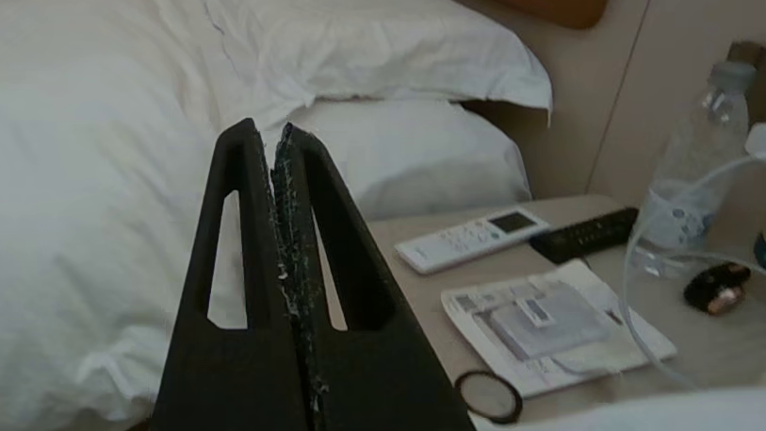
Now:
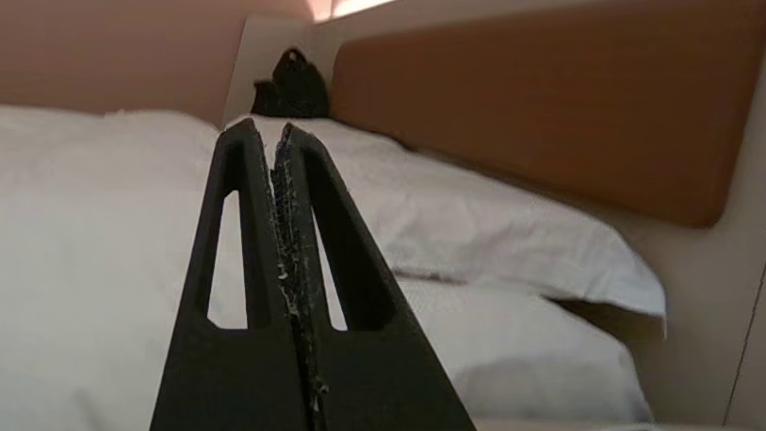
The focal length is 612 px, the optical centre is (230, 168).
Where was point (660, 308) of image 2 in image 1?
[546, 102]
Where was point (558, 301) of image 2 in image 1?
[461, 103]
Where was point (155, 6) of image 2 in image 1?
out of view
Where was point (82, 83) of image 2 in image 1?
out of view
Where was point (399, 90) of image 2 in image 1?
out of view
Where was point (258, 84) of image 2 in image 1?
out of view
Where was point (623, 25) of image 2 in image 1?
out of view
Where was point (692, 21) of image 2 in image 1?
out of view
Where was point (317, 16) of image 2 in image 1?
out of view
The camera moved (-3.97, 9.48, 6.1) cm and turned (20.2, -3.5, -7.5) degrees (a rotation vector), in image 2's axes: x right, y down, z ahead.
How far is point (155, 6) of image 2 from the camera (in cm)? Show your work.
Match in image 1: out of view, so can't triangulate
Depth by eye ≈ 279.7 cm
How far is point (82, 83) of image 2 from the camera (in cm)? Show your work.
Match in image 1: out of view, so can't triangulate
Depth by eye ≈ 281.7 cm
